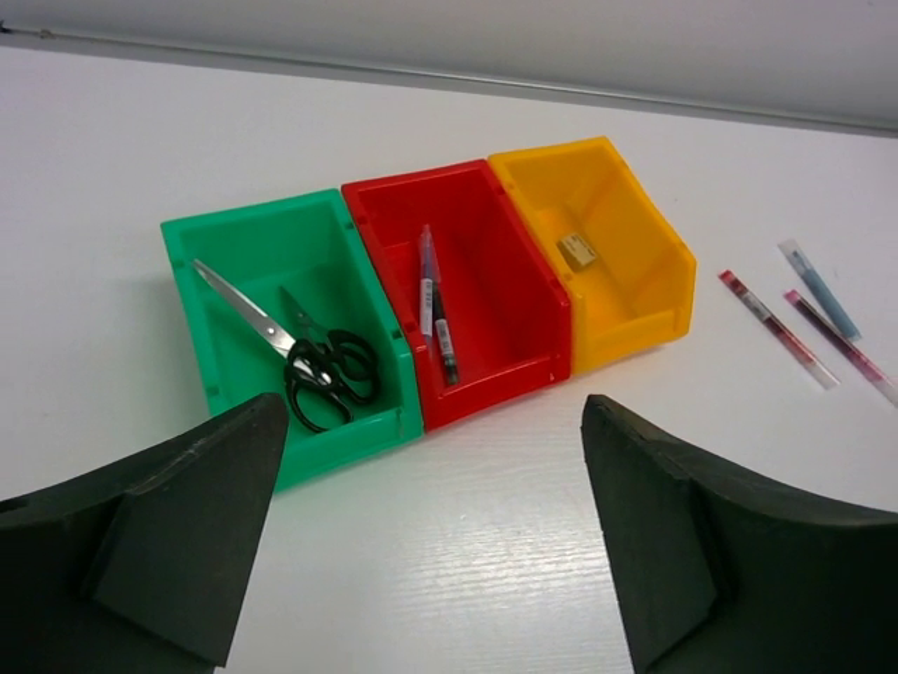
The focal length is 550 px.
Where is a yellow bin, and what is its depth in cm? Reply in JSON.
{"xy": [625, 267], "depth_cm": 46.9}
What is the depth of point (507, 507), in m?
0.381
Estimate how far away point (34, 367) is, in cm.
35.8
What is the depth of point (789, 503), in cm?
7.3
